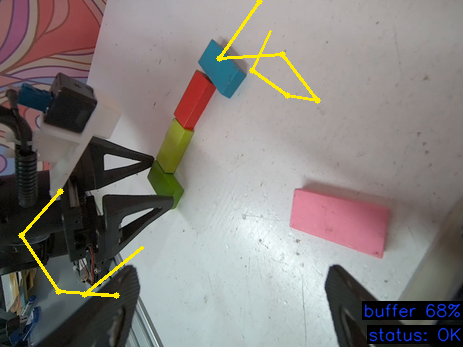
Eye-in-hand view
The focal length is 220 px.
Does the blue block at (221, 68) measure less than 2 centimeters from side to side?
nope
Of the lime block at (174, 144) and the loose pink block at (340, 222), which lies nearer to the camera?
the loose pink block
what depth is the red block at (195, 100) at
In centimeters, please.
about 25.2 centimeters
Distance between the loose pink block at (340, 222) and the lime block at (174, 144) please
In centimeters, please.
about 20.0 centimeters
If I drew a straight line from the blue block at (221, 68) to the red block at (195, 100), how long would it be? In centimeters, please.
about 4.7 centimeters
